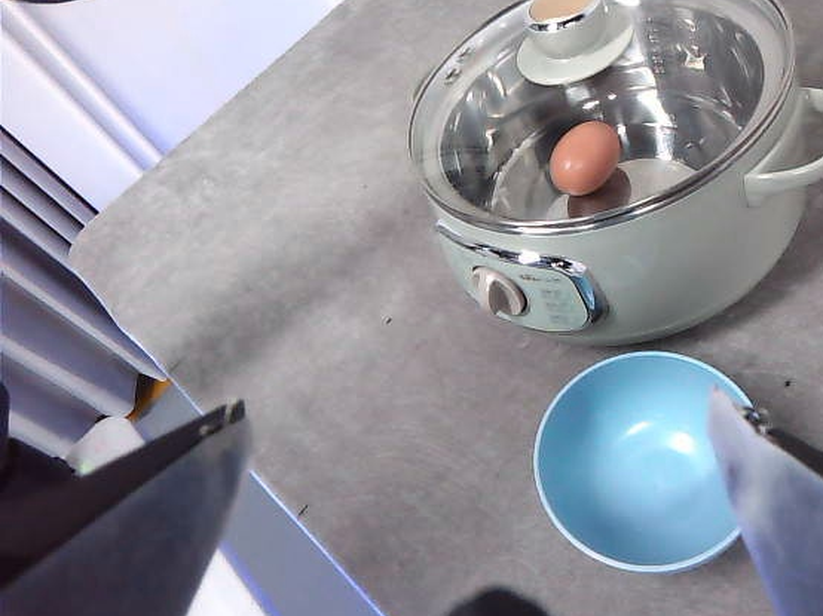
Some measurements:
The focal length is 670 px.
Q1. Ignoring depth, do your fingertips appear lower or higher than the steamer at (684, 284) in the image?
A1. Lower

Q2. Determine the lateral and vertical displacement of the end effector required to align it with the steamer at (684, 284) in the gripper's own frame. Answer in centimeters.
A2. 11.3cm right and 6.3cm down

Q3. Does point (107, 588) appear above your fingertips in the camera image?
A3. No

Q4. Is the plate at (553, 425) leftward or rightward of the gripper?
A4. Right

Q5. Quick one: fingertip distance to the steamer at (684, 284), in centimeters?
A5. 27.4cm

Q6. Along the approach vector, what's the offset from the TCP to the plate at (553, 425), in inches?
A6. 8.4in

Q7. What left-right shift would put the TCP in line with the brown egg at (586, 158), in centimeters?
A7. 6.8cm right

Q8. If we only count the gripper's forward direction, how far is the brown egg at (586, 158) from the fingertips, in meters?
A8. 0.341m

